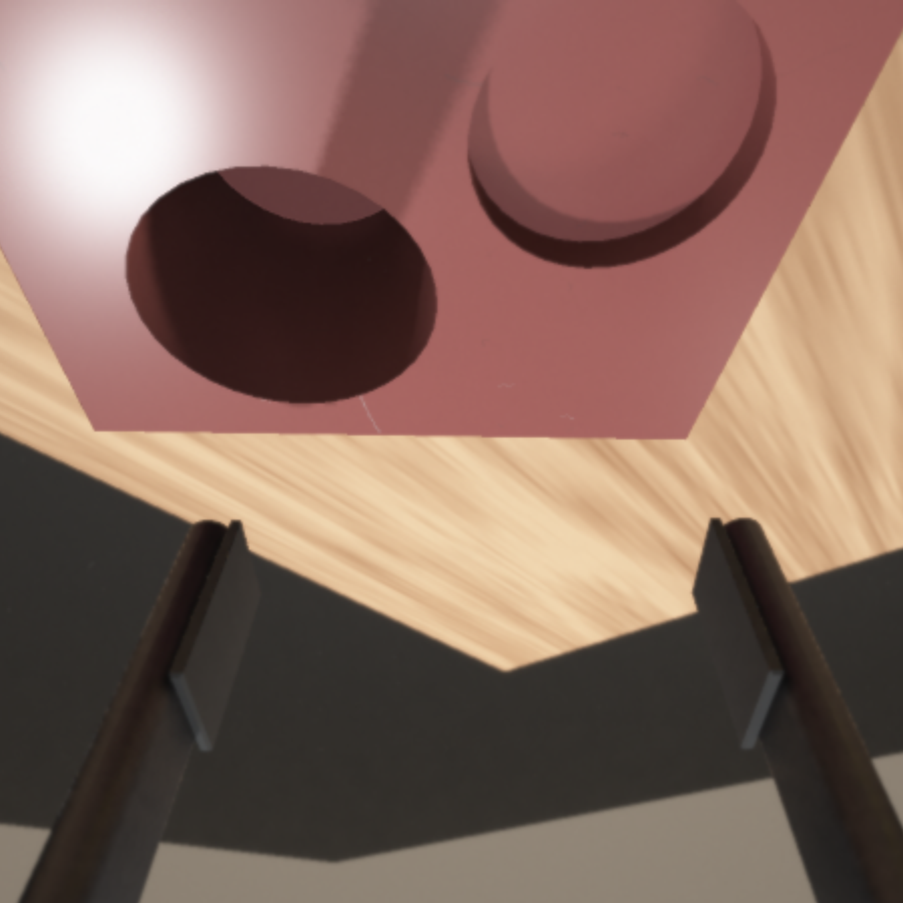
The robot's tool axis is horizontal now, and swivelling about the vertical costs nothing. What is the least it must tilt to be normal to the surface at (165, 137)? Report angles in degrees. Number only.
90
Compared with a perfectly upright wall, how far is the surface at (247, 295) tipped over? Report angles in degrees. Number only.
0
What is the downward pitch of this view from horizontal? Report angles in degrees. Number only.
37
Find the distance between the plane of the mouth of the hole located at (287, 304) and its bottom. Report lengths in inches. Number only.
2.1
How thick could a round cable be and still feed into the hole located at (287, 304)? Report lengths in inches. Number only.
1.9
